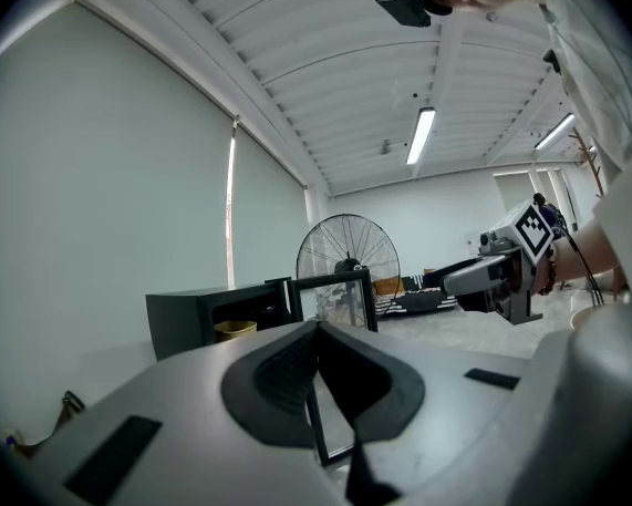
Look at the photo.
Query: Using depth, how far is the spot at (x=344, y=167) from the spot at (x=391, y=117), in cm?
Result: Around 131.8 cm, point to point.
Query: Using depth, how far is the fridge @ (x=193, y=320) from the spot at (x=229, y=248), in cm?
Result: Around 94.4 cm, point to point.
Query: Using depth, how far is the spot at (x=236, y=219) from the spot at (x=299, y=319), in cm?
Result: Around 101.3 cm, point to point.
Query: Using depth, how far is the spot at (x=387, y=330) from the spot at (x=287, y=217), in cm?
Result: Around 220.3 cm, point to point.
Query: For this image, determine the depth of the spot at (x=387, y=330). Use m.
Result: Around 2.306 m.
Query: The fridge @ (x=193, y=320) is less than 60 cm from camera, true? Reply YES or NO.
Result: YES.
